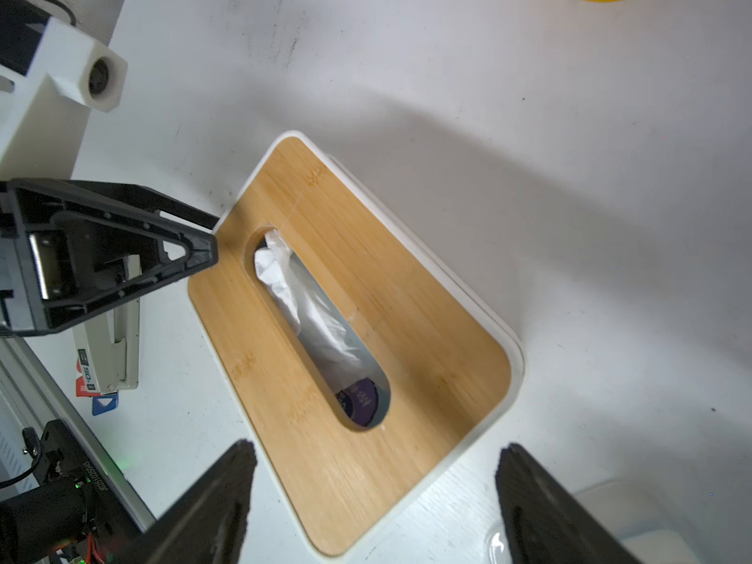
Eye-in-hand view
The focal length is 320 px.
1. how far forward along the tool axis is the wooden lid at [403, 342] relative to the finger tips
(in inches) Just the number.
2.2
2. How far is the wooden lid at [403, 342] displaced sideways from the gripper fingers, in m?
right by 0.015
